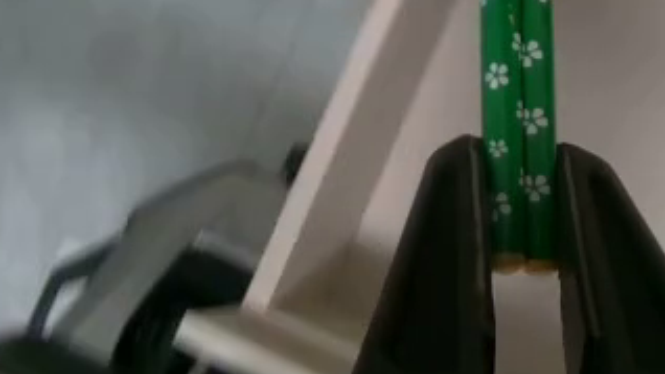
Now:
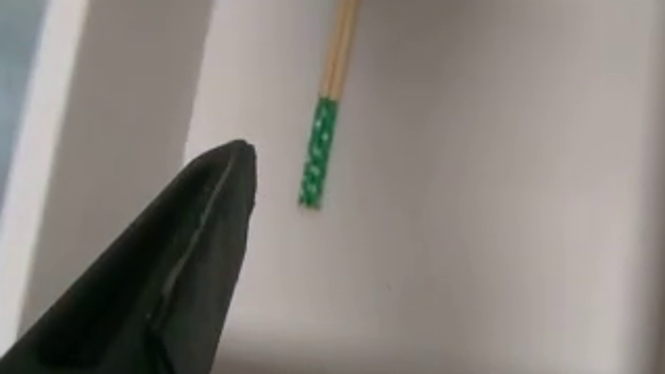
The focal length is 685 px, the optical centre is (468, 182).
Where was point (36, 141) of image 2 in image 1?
[356, 94]
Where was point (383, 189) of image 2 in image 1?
hidden
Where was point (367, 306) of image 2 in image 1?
hidden
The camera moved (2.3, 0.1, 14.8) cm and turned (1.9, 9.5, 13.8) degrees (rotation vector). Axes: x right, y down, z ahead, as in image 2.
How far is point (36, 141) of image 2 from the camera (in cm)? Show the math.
Match in image 1: (356, 94)
Lens distortion: small
With the camera's turn undone = (356, 94) rotated by (-1.9, -9.5, -13.8) degrees = (221, 158)
Disparity in x = 221 - 36 = 185 px
Pixels from centre = 221 - 468 = -247 px
Depth = (focal length · move right - pixels from centre · move ahead) / disparity = (685 · 2.3 - (-247) · 14.8) / 185 = (1575.5 - (-3655.6)) / 185 = 5231.1 / 185 = 28.3 cm
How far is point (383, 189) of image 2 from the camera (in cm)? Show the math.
Match in image 1: hidden, so can't triangulate
Depth by eye ≈ 42.0 cm
